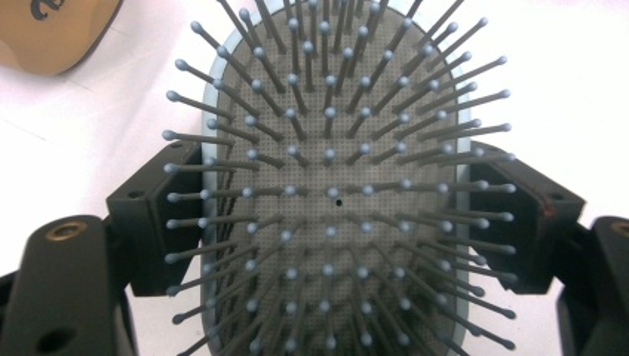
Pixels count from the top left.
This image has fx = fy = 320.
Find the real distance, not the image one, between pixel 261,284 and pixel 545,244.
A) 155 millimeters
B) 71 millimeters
B) 71 millimeters

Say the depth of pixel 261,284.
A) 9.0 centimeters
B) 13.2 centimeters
A) 9.0 centimeters

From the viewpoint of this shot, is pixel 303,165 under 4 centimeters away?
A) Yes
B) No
B) No

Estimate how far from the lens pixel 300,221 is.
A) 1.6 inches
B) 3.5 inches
B) 3.5 inches

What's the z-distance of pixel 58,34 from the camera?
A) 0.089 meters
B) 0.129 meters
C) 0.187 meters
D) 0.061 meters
B) 0.129 meters

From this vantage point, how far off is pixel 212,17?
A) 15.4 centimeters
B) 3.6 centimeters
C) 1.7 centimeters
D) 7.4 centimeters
A) 15.4 centimeters

